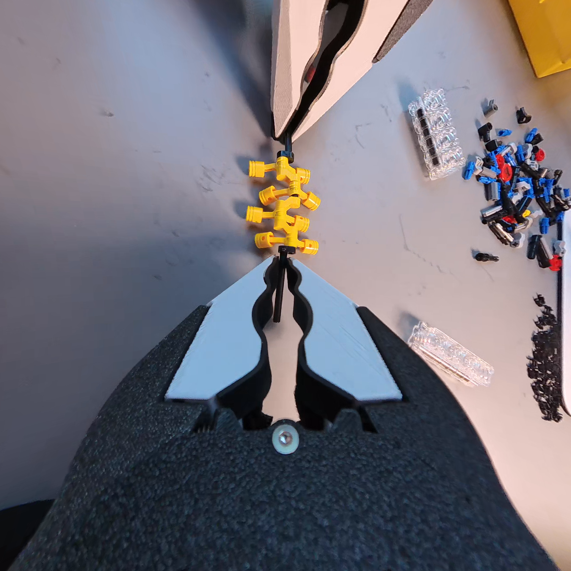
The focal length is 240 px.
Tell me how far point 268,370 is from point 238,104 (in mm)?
175

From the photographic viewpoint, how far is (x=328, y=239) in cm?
17.5

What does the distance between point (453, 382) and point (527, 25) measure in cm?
36.3

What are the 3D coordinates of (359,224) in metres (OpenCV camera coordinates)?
(0.056, -0.046, 0.184)

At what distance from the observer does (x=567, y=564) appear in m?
0.220

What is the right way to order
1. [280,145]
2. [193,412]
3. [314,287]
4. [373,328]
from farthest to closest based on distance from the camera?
[280,145]
[314,287]
[373,328]
[193,412]

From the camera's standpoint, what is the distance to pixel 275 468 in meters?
0.048

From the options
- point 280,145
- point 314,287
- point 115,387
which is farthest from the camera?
point 280,145

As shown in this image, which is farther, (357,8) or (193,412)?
(357,8)

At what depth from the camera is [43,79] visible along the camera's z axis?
132 millimetres

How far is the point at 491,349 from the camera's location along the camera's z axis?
21.3 centimetres

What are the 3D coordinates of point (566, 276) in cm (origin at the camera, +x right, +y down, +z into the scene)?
(28.6, -0.9, 24.3)

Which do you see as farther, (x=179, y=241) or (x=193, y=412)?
(x=179, y=241)

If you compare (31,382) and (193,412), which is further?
(31,382)

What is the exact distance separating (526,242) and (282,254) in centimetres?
25.6

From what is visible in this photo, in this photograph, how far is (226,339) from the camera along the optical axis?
0.082 m

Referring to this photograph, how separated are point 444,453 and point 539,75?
404mm

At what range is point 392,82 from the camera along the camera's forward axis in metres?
0.203

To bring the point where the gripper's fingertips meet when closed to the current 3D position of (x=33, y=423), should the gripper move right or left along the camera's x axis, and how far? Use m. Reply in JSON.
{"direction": "left", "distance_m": 0.127}

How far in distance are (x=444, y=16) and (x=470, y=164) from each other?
144 millimetres

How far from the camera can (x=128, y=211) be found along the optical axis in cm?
14.0

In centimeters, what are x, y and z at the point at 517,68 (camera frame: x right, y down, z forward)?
(24.4, -22.7, 25.1)

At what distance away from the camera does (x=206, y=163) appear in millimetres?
154

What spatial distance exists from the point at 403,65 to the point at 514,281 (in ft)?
0.722

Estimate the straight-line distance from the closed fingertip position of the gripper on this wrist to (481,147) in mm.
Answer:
233

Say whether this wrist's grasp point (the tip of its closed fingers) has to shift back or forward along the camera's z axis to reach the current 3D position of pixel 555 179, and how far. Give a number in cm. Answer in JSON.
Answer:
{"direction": "forward", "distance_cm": 9.3}

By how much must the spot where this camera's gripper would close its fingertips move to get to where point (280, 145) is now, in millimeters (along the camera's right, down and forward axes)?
(-3, -85, 17)
